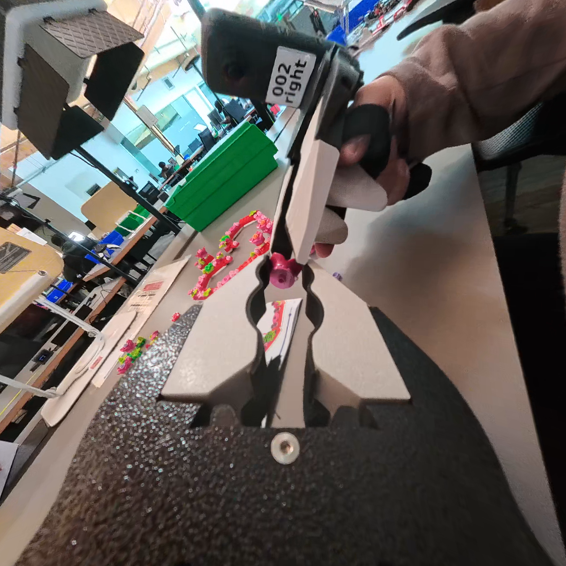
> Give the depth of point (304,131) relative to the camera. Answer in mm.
173
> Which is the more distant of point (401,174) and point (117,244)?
point (117,244)
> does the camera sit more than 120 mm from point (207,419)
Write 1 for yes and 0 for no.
0
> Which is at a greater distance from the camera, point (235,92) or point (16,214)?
point (16,214)
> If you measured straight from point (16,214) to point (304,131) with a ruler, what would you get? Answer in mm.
1833
